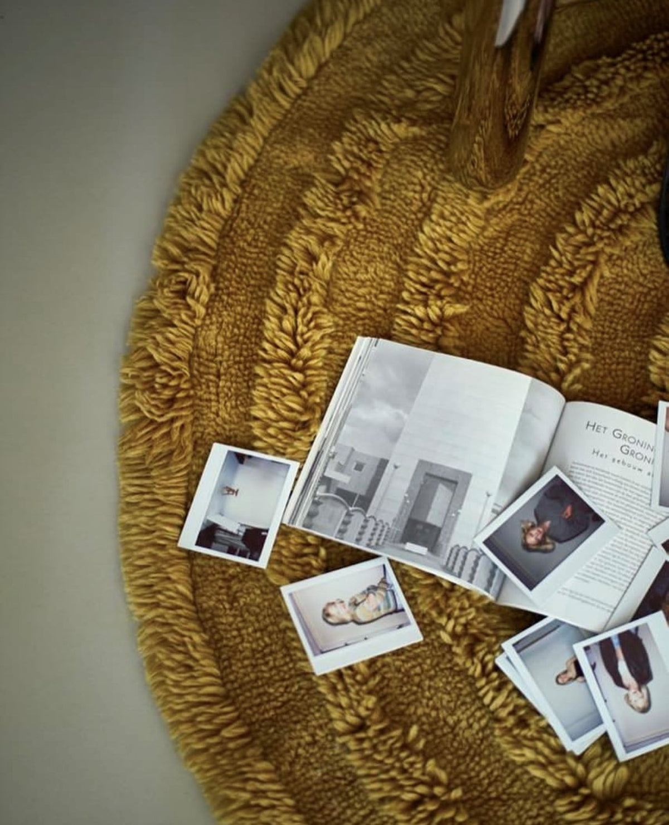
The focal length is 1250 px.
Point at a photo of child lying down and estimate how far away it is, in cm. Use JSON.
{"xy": [350, 614], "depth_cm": 115.0}
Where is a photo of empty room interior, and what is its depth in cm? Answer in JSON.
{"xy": [243, 506], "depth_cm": 118.5}
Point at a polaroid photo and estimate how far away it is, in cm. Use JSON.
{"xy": [546, 536], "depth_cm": 114.3}
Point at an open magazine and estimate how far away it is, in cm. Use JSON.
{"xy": [469, 470], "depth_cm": 116.4}
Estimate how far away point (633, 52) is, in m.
1.320
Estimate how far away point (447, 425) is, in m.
1.184
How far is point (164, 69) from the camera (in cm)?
137.8
